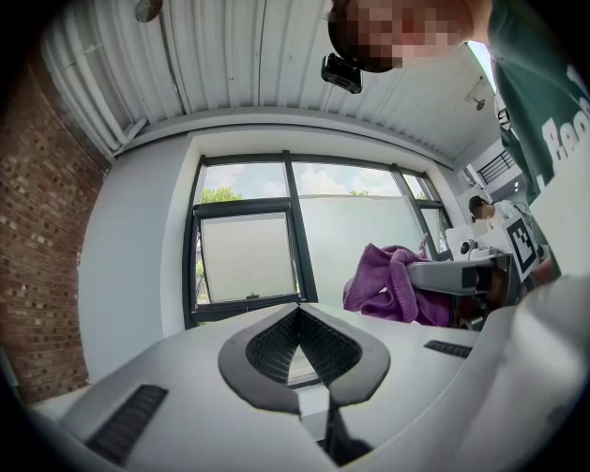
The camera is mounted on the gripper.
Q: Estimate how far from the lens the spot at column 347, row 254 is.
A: 122.1 cm
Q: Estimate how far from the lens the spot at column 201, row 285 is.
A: 102.0 cm
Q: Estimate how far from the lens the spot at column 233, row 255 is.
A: 114.9 cm
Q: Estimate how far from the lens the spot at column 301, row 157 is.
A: 146.6 cm
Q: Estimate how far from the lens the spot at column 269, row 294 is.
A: 116.1 cm
